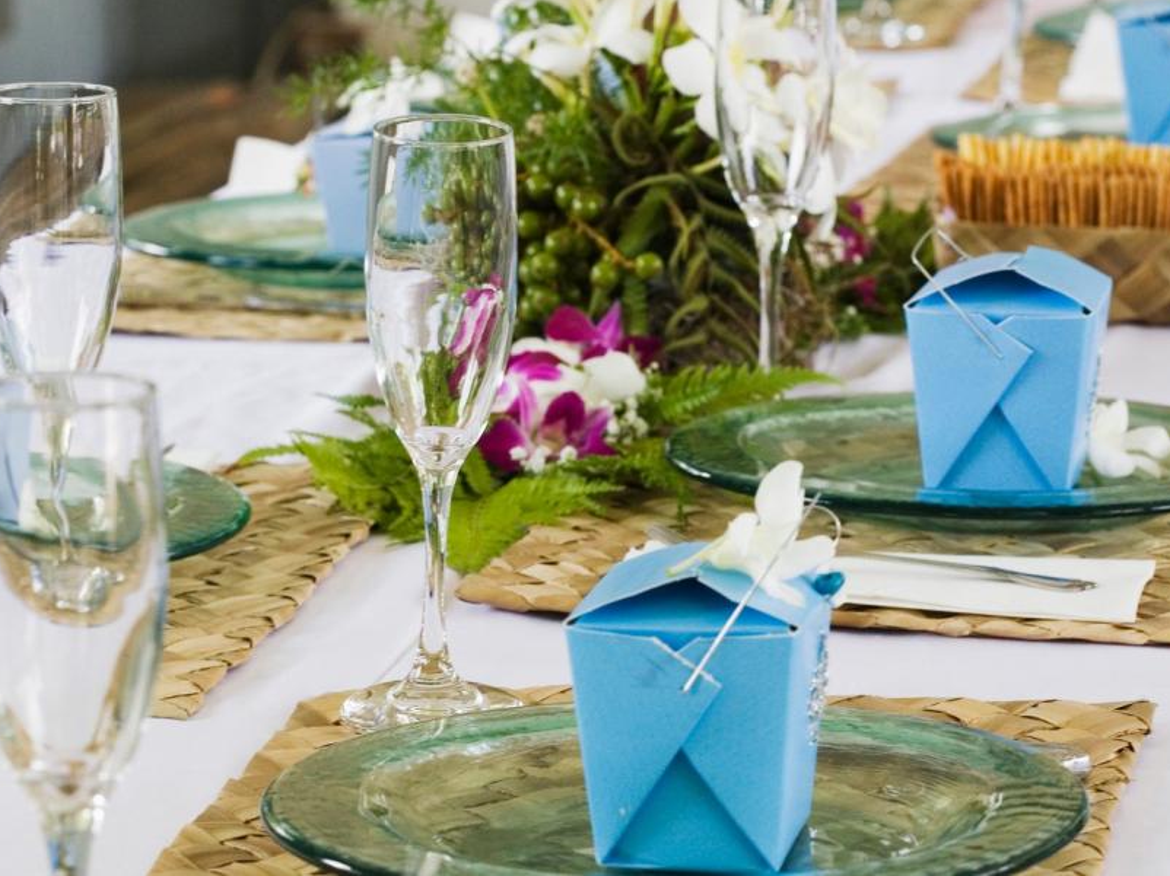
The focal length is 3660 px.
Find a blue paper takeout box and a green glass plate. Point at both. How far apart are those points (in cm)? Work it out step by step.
Blue paper takeout box: pixel (706, 730), depth ≈ 126.6 cm
Green glass plate: pixel (892, 464), depth ≈ 171.7 cm
Offset across the image ≈ 12.3 cm
Depth offset = 171.7 - 126.6 = 45.1 cm
Straight-line distance = √(offset across the image² + depth offset²) = √(12.3² + 45.1²) = 46.7 cm
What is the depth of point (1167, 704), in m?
1.465
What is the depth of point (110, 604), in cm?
111.6
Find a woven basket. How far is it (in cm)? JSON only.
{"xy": [1163, 268], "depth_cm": 208.3}
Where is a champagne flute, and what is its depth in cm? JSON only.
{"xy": [438, 350], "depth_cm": 141.6}
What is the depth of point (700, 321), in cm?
195.4
